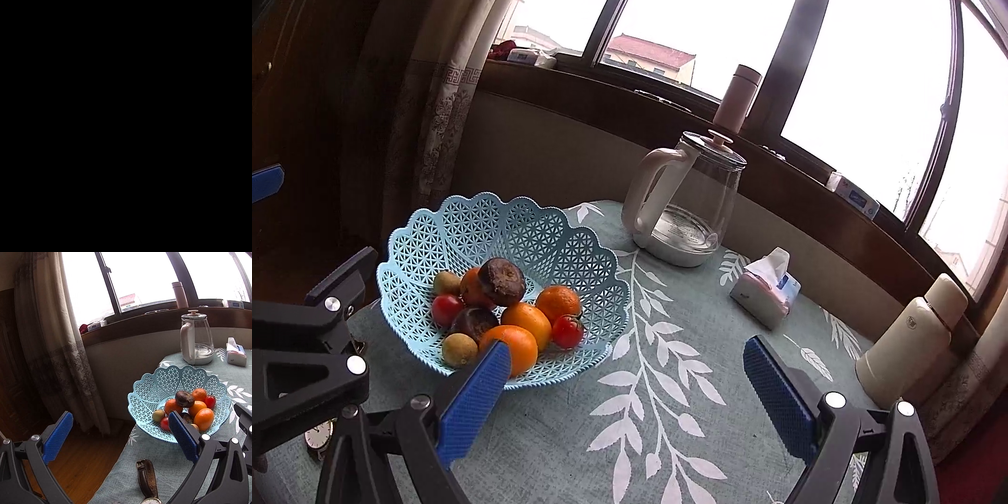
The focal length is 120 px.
As the crow flies, the light blue lattice basket @ <151, 391> to pixel <90, 469> is 93 cm.
Looking at the light blue lattice basket @ <151, 391> and pixel <90, 421>, the camera sits closer to the light blue lattice basket @ <151, 391>.
Pixel <193, 437> has a depth from the camera of 7 cm.
Pixel <112, 293> and pixel <105, 393> sit about 83 cm from each other.
Pixel <107, 426> appears at a camera distance of 104 cm.
In the real scene, pixel <50, 404> and pixel <107, 426> are separated by 77 cm, point to point.
The segment joining pixel <90, 421> and pixel <193, 437> has a length of 120 cm.
